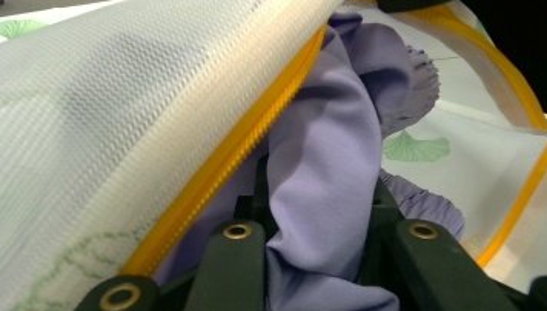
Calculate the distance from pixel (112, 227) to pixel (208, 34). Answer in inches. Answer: 2
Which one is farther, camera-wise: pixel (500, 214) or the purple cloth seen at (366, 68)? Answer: pixel (500, 214)
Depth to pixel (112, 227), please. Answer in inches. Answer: 3
